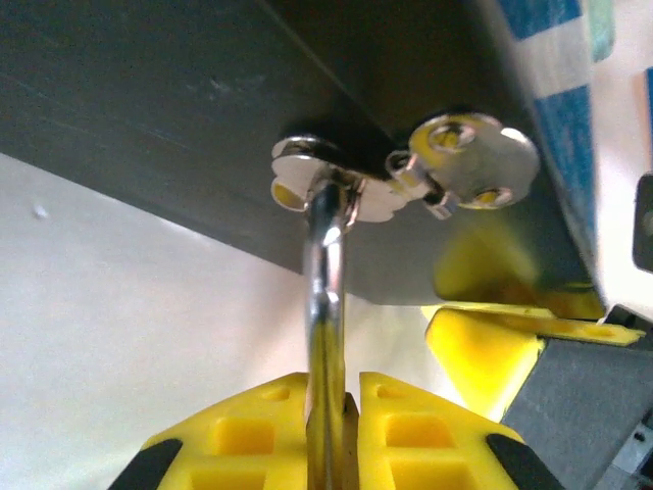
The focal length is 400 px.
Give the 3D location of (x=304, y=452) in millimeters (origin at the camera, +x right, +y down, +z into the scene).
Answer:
(-4, 32, 62)

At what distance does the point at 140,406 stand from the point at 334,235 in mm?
65

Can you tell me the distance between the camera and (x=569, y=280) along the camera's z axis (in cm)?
10.5

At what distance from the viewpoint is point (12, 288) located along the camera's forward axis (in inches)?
2.95

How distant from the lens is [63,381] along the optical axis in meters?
0.081

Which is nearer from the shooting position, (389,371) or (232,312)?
(232,312)

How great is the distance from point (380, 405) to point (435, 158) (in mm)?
45

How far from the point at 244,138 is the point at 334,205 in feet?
0.058

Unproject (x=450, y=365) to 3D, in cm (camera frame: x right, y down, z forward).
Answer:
(4.2, 4.2, 13.7)

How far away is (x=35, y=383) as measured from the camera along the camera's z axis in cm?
7.7

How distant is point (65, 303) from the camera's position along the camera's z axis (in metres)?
0.082

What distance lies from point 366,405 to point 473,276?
2.17 inches

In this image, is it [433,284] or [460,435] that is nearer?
[460,435]

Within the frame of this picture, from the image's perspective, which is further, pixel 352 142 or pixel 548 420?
pixel 548 420

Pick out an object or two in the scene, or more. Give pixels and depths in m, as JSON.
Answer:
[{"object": "silver hasp plate", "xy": [471, 163], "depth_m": 0.061}]

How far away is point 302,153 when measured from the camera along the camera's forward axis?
61mm

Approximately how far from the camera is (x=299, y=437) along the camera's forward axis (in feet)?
0.215

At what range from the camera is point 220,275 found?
0.113 meters
